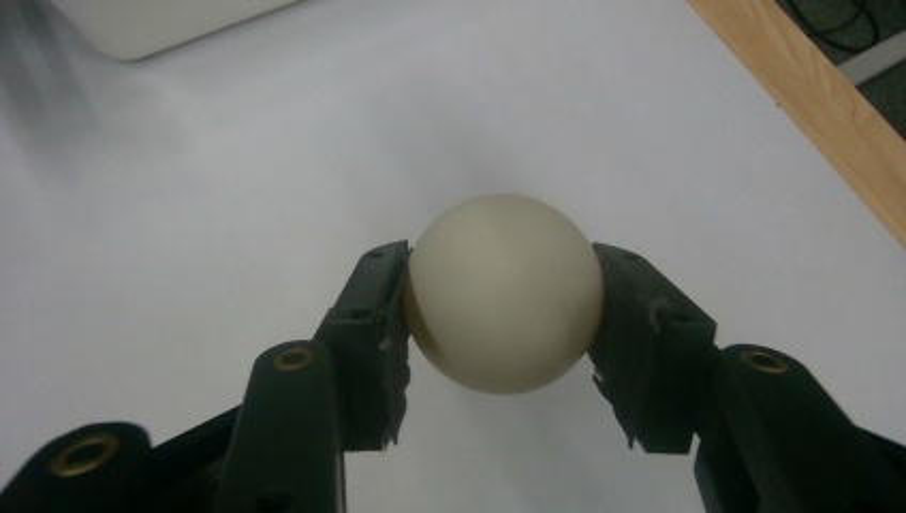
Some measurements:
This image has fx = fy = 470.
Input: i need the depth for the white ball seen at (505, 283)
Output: Estimated at 8.1 cm.
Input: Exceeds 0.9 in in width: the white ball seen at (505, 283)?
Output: yep
